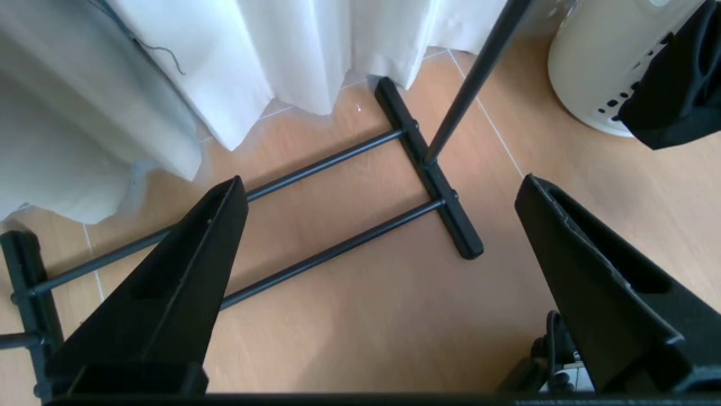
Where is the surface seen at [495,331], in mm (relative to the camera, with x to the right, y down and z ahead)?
(252, 232, 667)

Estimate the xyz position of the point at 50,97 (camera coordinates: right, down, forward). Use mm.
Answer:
(-398, -138, 470)

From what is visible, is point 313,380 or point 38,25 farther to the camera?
point 313,380

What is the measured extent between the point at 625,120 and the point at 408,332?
511 millimetres

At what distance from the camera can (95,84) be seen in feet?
1.38

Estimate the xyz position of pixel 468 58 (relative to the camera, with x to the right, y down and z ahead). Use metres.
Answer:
(0.248, -0.326, 0.815)

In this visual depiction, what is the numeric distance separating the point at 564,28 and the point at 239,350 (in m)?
0.88

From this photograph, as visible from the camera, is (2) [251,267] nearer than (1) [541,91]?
Yes

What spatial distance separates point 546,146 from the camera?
30.32 inches

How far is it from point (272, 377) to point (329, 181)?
14.77 inches

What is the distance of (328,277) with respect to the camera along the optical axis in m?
0.69

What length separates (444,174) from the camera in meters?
0.75

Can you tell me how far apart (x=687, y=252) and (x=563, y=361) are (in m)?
0.47

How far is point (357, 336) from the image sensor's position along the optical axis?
0.66m

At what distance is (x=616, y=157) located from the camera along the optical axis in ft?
2.51

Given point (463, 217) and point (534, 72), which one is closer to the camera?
point (463, 217)

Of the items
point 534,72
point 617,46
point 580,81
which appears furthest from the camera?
point 534,72

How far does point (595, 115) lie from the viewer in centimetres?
73.6

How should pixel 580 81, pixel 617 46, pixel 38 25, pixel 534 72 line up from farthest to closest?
pixel 534 72 > pixel 580 81 > pixel 617 46 > pixel 38 25

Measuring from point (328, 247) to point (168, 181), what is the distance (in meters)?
0.35

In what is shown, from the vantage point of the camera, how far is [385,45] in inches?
26.01

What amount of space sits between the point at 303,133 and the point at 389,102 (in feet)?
0.62

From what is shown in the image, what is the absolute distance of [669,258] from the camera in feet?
2.32
